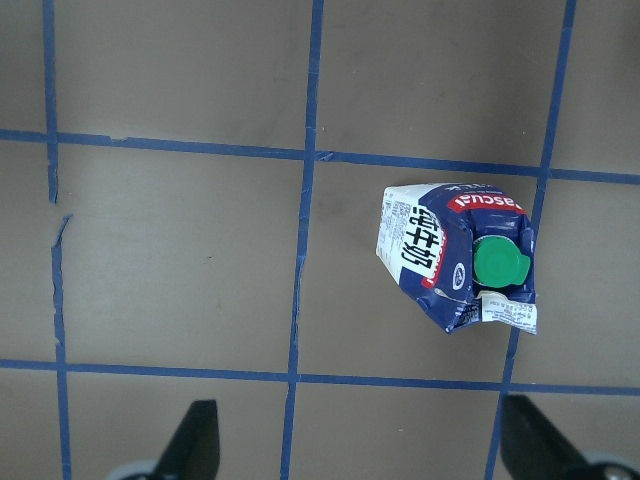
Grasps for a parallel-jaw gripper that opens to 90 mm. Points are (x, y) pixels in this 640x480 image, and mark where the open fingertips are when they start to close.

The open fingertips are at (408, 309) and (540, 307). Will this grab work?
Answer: Yes

